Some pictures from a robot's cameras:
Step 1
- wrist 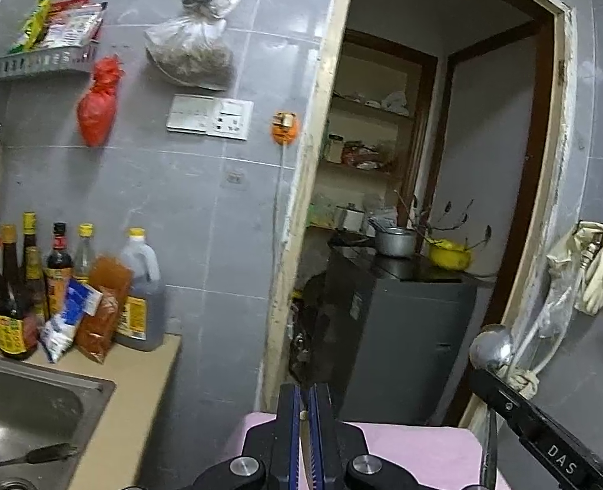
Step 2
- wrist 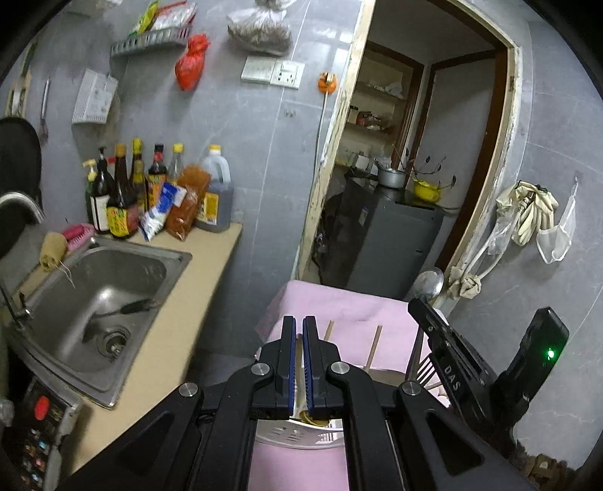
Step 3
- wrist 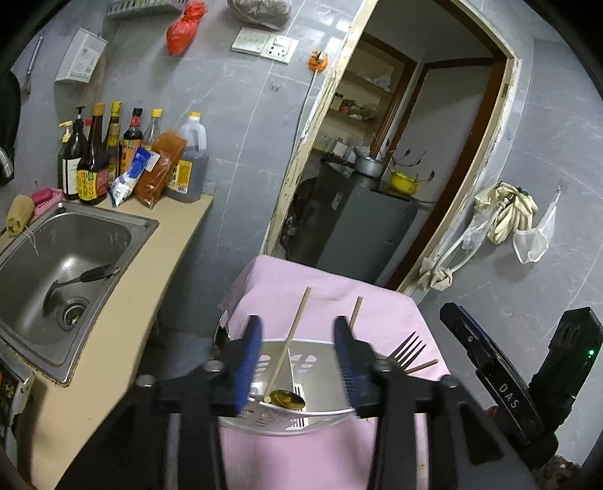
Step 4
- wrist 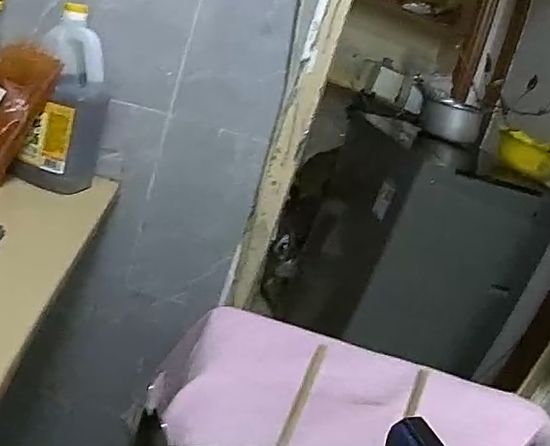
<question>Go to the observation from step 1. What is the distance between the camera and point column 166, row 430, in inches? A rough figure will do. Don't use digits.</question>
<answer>Thirty-four inches</answer>
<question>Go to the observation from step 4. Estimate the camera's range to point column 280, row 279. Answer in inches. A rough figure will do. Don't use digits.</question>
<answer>Seventy-six inches</answer>
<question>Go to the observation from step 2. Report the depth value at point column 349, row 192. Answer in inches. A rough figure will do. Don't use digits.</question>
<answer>Fifty-seven inches</answer>
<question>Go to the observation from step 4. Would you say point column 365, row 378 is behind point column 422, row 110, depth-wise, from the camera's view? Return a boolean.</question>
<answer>False</answer>
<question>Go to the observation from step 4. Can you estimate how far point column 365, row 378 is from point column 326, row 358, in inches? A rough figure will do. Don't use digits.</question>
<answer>Two inches</answer>
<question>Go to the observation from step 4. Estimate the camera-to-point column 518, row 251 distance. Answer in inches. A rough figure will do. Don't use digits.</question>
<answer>Fifty-two inches</answer>
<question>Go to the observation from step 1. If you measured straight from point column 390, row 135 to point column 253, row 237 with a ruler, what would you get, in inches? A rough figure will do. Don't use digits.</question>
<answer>Sixty-six inches</answer>
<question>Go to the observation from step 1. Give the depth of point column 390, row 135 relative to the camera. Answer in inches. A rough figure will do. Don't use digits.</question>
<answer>Eighty-six inches</answer>
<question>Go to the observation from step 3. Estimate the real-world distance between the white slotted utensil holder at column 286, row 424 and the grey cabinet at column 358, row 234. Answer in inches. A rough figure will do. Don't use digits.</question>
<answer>Forty-seven inches</answer>
